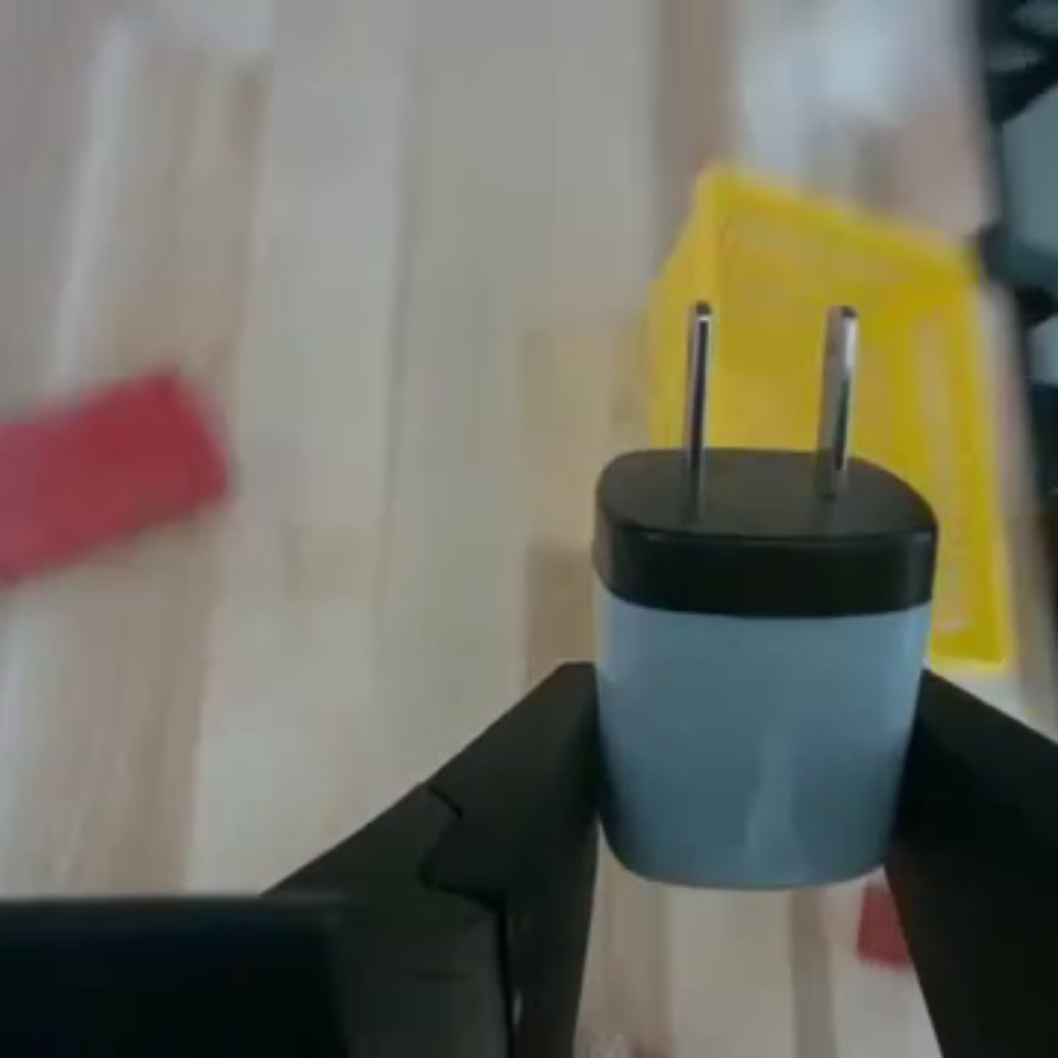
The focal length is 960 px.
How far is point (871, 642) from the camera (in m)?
0.080
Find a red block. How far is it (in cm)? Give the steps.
Position in the image: (51, 483)
Opposite edges: (52, 410), (96, 544)
Size in pixels = √((96 − 52)² + (544 − 410)²) = 141 px
True size ≈ 3.5 cm
Depth = focal length × true size ÷ size in pixels = 960 × 3.5 ÷ 141 = 23.8 cm
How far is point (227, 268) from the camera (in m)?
0.275
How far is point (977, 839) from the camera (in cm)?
7.5
